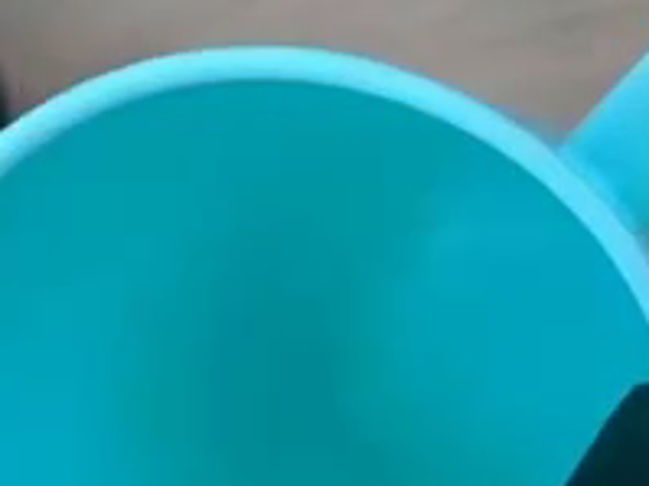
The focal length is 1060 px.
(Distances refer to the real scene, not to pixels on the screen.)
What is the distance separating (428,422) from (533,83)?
9.6 centimetres

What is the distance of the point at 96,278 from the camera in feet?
0.423

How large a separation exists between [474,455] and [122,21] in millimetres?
155

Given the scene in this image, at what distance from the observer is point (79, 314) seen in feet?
0.428

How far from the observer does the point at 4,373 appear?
0.125 metres

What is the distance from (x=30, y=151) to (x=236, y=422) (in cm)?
5.3

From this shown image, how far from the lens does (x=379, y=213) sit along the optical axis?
0.141 metres

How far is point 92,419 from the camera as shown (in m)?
0.135

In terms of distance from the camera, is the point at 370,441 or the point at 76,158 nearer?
the point at 76,158

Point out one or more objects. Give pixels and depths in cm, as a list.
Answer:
- cyan mug (256, 366): 14.7 cm

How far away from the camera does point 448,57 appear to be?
0.745 ft

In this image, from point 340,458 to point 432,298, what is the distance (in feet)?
0.084

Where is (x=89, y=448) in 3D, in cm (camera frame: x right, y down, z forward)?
(-2.6, 2.4, 13.5)

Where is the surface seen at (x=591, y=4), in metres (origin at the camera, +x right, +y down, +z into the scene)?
(0.055, -0.050, 0.213)

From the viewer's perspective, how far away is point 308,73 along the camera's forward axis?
0.096m

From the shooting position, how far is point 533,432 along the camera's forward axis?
14.2 cm

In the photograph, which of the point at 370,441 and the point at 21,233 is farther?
the point at 370,441
